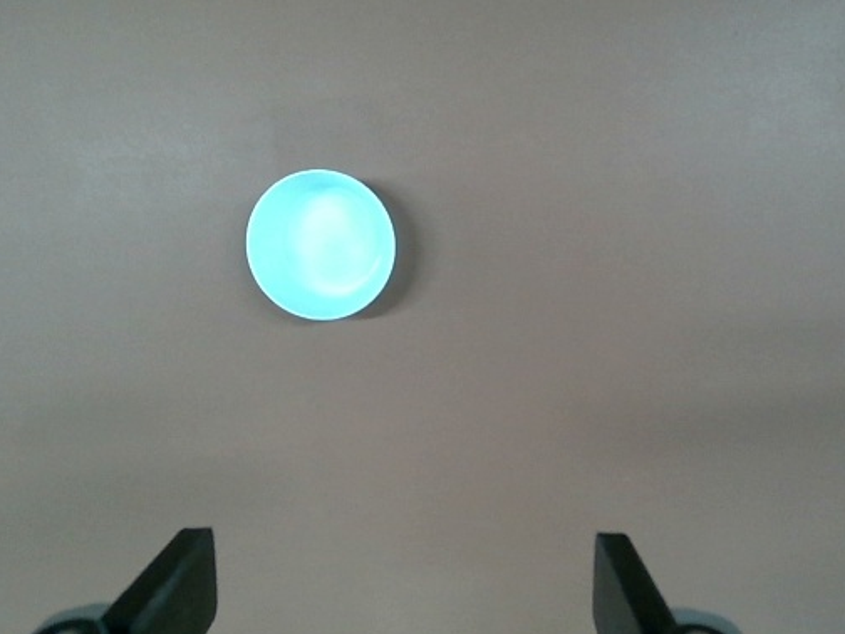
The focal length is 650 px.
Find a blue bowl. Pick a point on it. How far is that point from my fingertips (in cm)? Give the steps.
Where the fingertips would meet: at (410, 547), depth ≈ 16.4 cm
Blue bowl: at (321, 240), depth ≈ 55.7 cm
Forward = object depth − fingertip depth = 55.7 − 16.4 = 39.3 cm
Right of the fingertips ≈ -10.3 cm
Down from the fingertips ≈ -12.0 cm
Distance = √(forward² + right² + down²) = √(39.3² + (-10.3)² + (-12.0)²) = 42.4 cm
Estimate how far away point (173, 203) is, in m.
0.563
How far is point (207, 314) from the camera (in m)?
0.578
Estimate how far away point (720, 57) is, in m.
0.523
